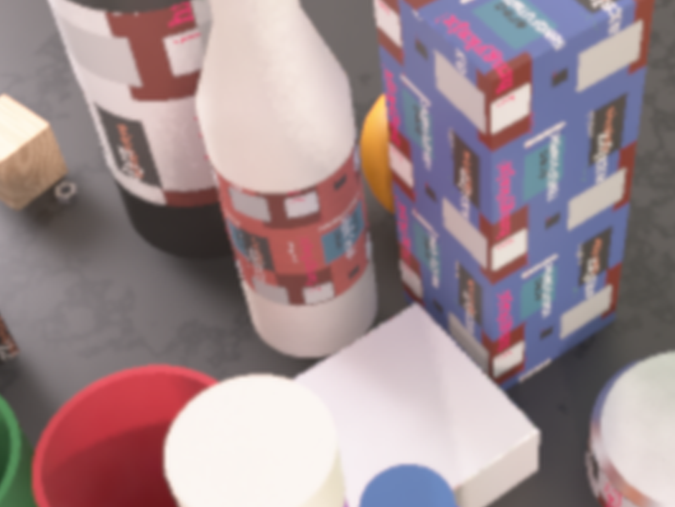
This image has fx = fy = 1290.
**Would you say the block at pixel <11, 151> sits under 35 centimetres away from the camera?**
Nope.

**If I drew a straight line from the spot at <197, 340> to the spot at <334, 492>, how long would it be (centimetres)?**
39.4 centimetres.

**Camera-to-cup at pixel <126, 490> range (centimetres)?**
52.8 centimetres.

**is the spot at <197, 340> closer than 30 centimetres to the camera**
Nope.

